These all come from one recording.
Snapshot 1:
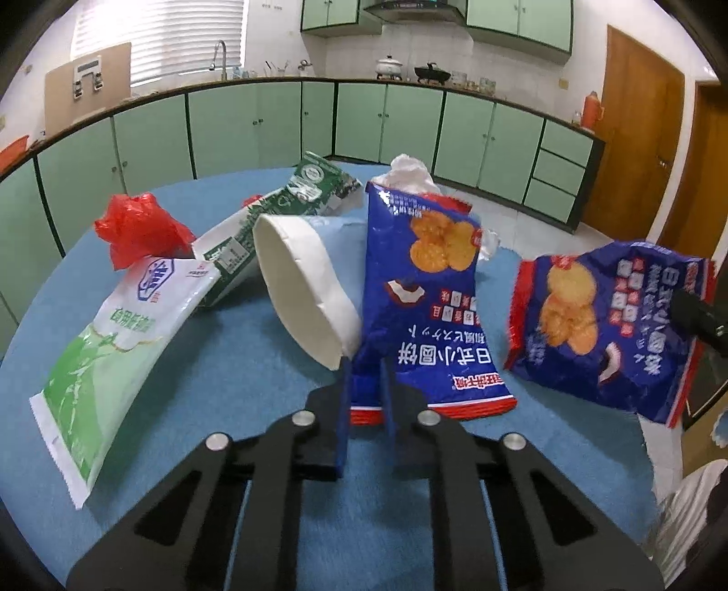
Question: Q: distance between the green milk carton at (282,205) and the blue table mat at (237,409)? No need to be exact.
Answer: 0.12 m

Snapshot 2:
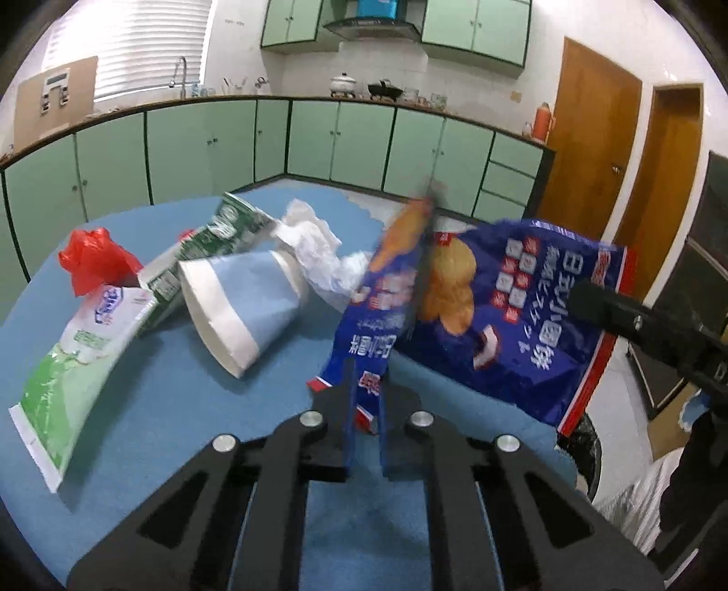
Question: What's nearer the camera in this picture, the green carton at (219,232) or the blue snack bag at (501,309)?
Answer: the blue snack bag

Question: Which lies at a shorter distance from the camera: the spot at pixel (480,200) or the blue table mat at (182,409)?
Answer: the blue table mat at (182,409)

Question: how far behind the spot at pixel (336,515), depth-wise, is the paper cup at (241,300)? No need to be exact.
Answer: 0.05 m

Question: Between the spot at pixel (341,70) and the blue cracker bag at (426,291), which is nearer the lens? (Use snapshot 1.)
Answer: the blue cracker bag at (426,291)

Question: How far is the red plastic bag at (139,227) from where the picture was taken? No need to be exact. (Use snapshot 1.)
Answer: 0.14 m

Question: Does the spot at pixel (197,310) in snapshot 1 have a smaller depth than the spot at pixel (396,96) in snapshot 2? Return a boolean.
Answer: true

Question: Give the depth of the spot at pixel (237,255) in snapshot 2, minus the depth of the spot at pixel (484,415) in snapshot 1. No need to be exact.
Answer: 0.05 m

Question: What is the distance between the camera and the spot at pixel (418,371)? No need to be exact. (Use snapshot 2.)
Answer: 0.19 m

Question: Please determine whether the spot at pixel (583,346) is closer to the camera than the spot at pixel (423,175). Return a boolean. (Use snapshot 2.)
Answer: true

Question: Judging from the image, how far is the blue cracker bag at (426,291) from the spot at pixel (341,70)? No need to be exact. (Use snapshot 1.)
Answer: 3.15 m

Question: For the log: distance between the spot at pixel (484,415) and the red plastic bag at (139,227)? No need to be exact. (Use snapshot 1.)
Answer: 0.24 m

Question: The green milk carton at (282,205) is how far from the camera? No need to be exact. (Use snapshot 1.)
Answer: 0.15 m

